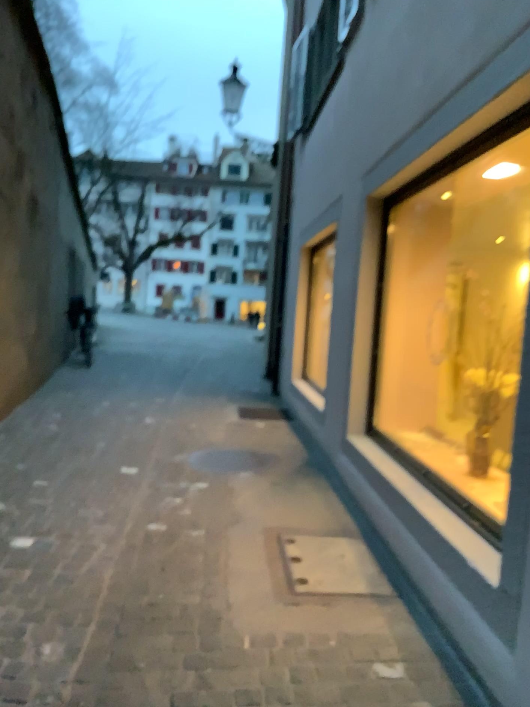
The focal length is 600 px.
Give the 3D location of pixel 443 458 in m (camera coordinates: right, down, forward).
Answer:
(0.94, 0.55, 3.19)

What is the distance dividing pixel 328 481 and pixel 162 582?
74.6 inches

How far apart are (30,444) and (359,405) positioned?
239 centimetres

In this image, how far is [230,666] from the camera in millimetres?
2164

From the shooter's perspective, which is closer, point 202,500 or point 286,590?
point 286,590

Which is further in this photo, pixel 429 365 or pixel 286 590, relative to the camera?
pixel 429 365

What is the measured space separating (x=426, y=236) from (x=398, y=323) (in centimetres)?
63

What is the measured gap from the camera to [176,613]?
2.49m

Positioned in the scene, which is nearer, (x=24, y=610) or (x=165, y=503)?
(x=24, y=610)

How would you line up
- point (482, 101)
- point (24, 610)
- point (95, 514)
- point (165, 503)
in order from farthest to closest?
point (165, 503) → point (95, 514) → point (24, 610) → point (482, 101)

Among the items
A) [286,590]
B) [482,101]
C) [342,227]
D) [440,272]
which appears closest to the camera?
[482,101]

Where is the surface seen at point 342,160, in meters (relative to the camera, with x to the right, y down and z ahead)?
(0.62, -1.54, 4.79)

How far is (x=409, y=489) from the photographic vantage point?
3.04 meters

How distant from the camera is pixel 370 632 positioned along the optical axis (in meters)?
2.35

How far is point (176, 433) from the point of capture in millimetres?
4985

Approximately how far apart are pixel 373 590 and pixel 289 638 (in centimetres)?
63

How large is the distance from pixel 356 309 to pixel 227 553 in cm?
201

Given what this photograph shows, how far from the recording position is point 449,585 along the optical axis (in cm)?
230

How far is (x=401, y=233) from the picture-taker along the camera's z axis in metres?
4.25

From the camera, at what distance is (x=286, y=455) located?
4.80 metres

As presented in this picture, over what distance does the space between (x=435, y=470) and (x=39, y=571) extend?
196 cm

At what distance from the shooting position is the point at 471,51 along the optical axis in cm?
236

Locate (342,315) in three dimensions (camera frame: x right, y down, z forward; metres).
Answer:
(0.58, -0.29, 4.52)
